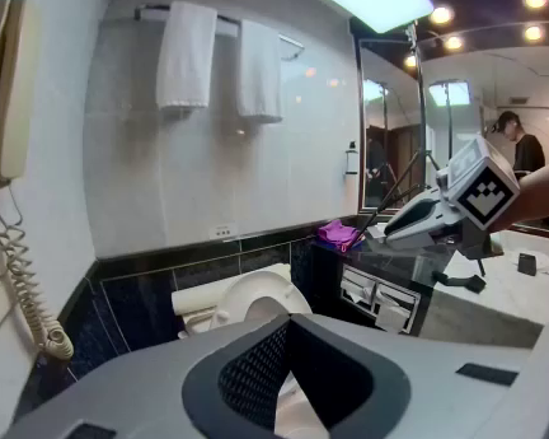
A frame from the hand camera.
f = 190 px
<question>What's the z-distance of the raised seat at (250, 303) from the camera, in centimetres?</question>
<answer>About 49.0 cm from the camera.</answer>
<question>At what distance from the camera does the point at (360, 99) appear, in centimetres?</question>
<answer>Looks like 90.5 cm.</answer>
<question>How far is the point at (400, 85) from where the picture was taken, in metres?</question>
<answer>About 1.138 m from the camera.</answer>
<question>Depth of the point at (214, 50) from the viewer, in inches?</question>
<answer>About 20.0 in.</answer>
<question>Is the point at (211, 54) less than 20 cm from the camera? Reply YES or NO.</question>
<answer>NO.</answer>
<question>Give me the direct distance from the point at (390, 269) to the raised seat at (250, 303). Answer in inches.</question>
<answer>My estimate is 18.7 in.</answer>
